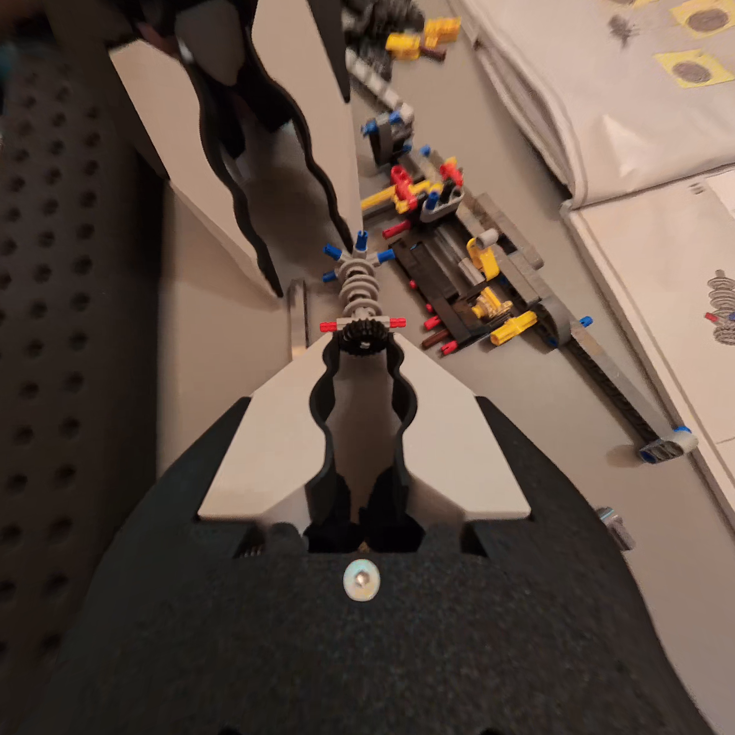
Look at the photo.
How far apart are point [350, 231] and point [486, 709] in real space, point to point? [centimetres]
15.9 cm
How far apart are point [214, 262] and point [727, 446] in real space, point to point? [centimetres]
27.7 cm
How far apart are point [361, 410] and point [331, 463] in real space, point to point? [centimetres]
8.4 cm
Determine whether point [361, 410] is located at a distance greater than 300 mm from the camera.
No
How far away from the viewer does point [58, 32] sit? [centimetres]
10.7 cm
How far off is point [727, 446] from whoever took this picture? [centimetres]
13.9 cm
